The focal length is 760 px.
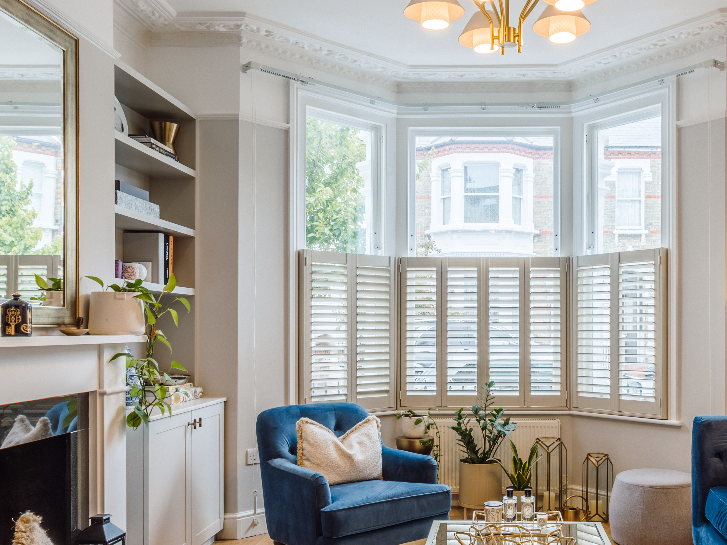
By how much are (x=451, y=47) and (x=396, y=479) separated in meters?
2.83

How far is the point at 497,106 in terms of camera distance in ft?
18.1

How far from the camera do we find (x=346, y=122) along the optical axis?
5.48 metres

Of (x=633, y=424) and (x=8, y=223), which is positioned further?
(x=633, y=424)

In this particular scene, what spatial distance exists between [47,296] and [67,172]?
516mm

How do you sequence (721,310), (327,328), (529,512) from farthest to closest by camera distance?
1. (327,328)
2. (721,310)
3. (529,512)

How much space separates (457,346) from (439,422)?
558 mm

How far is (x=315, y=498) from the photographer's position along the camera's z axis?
362 centimetres

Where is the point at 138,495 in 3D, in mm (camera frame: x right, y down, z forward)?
(-1047, 1076, 3805)

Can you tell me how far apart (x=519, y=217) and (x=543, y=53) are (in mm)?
1119

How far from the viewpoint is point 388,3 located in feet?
14.9

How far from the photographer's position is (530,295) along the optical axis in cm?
533

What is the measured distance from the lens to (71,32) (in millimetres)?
3514

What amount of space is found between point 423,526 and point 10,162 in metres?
2.40

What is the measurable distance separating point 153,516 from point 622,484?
2.55m

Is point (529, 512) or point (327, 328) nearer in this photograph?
point (529, 512)

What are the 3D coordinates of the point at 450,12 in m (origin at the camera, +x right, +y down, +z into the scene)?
(0.35, -0.98, 2.99)

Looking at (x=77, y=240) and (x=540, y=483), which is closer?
(x=77, y=240)

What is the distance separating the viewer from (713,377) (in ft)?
14.3

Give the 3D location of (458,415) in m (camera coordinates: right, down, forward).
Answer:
(0.66, 0.98, 5.10)

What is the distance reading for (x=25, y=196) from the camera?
3.12 metres

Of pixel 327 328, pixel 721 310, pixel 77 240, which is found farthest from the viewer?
pixel 327 328

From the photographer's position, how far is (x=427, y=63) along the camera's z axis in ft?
17.7
